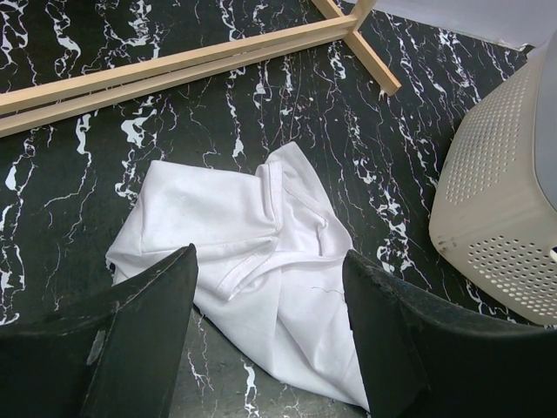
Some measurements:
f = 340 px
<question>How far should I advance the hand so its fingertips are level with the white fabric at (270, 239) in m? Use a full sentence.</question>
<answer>To be level with the white fabric, the gripper must still advance 0.119 m.</answer>
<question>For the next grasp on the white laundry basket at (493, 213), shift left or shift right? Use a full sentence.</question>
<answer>Compared with the jaws, the white laundry basket is off to the right.</answer>
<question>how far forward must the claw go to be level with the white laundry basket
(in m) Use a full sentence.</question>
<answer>The forward offset of the white laundry basket from the gripper's fingertips along the gripper's pointing direction is 0.162 m.</answer>
